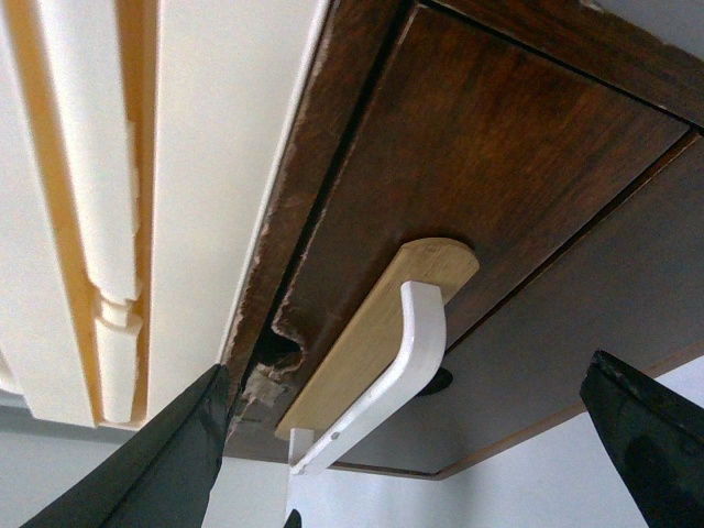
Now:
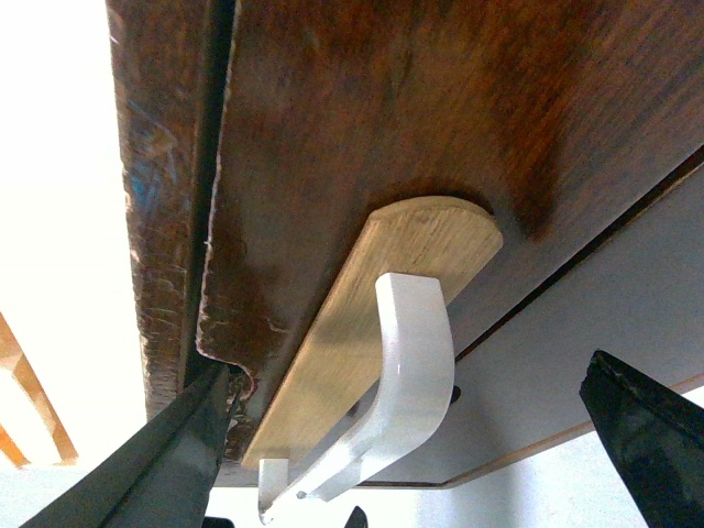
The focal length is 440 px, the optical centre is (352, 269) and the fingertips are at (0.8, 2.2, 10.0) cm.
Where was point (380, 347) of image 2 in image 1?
[400, 327]
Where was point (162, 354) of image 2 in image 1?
[247, 329]
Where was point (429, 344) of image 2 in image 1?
[432, 324]
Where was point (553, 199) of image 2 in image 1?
[509, 243]
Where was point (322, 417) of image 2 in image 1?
[349, 389]
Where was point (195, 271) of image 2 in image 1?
[288, 272]
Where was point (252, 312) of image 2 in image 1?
[317, 302]
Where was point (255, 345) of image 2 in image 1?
[314, 327]
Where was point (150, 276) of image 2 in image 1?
[259, 274]
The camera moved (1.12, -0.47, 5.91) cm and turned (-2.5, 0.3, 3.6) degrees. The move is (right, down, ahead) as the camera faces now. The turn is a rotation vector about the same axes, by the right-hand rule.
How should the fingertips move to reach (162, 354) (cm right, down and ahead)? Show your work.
Same point in image 1: (247, 329)
Lens distortion: small
Without the rotation = (247, 329) rotated by (2.5, -0.3, -3.6) degrees = (248, 316)
Shift in x = 248 - 162 = 86 px
Pixels from centre = 248 - 352 = -104 px
Depth = (focal length * move right - pixels from centre * move ahead) / shift = (440 * 1.12 - (-104) * 5.91) / 86 = (492.8 - (-614.64)) / 86 = 1107.44 / 86 = 12.9 cm
Right of the camera = (x - centre x) * depth / focal length = (162 - 352) * 12.9 / 440 = -5.6 cm
Down from the camera = (y - centre y) * depth / focal length = (354 - 269) * 12.9 / 440 = 2.5 cm
From the fingertips = (right, down, depth) - fingertips = (-5.6, 2.5, 12.9) - (0.8, 2.2, 10.0) = (-6.4, 0.3, 2.9) cm
Is that point where the fingertips would close? no
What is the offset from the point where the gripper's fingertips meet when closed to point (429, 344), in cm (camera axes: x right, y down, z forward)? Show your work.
Same point in image 1: (432, 324)
Lens distortion: small
Without the rotation = (432, 324) rotated by (2.5, -0.3, -3.6) degrees = (432, 300)
Shift in y = 300 - 344 = -44 px
Pixels from centre = 300 - 269 = 31 px
Depth = (focal length * move down - pixels from centre * move ahead) / shift = (440 * (-0.47) - 31 * 5.91) / (-44) = (-206.8 - 183.21) / (-44) = -390.01 / (-44) = 8.9 cm
Right of the camera = (x - centre x) * depth / focal length = (429 - 352) * 8.9 / 440 = 1.6 cm
Down from the camera = (y - centre y) * depth / focal length = (344 - 269) * 8.9 / 440 = 1.5 cm
From the fingertips = (right, down, depth) - fingertips = (1.6, 1.5, 8.9) - (0.8, 2.2, 10.0) = (0.8, -0.7, -1.1) cm
Is that point where the fingertips would close? maybe
